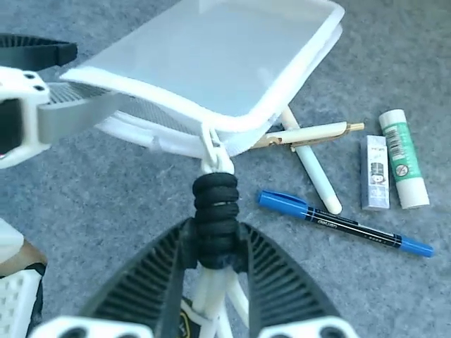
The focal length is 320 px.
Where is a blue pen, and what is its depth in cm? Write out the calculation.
Pixel: (345, 227)
Edge pixels: (258, 195), (432, 249)
Size in the image = sqrt((432 - 258)^2 + (249 - 195)^2) = 182 px
Actual size: about 13.9 cm
Distance from the camera = focal length * actual size / size in the image = 320 * 13.9 / 182 = 24.4 cm
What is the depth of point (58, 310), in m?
0.241
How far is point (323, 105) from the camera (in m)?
0.287
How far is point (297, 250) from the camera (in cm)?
25.3
